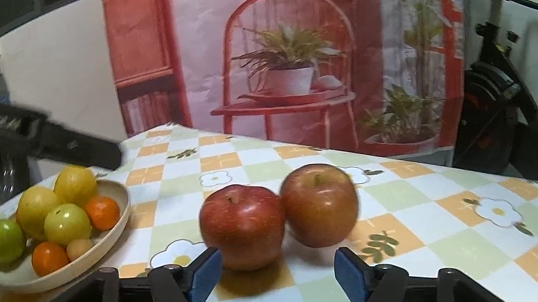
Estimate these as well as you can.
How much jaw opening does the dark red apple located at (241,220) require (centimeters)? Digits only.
5.7
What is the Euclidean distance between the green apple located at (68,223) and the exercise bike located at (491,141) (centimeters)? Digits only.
130.9
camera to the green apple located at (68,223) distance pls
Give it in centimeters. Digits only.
21.1
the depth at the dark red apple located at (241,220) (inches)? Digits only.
7.2
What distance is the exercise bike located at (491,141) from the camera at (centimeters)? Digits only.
95.6
